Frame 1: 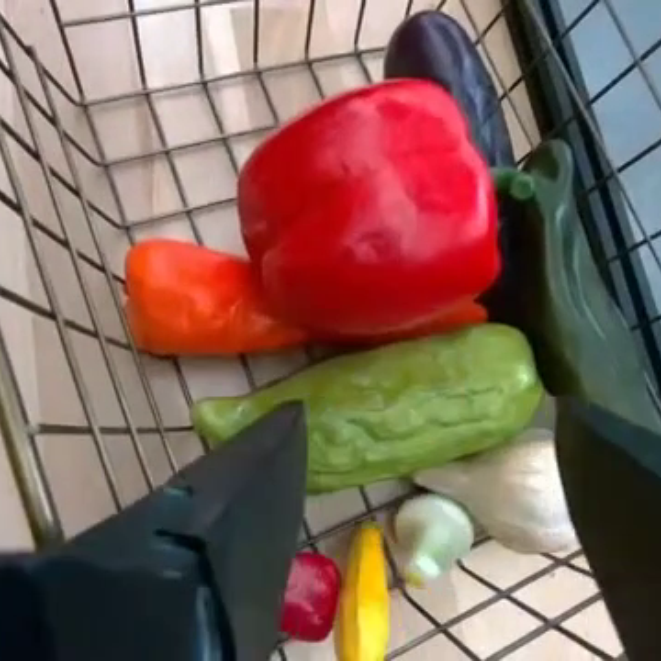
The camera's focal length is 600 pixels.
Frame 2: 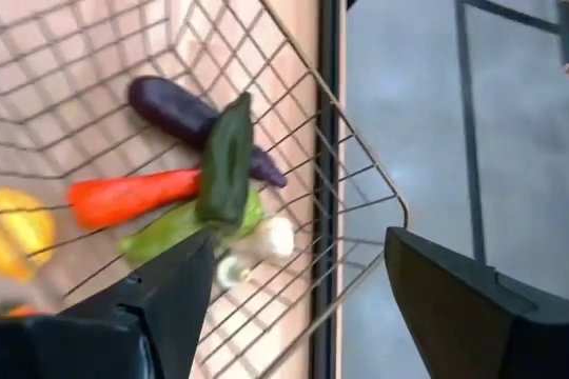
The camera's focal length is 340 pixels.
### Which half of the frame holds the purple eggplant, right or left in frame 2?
left

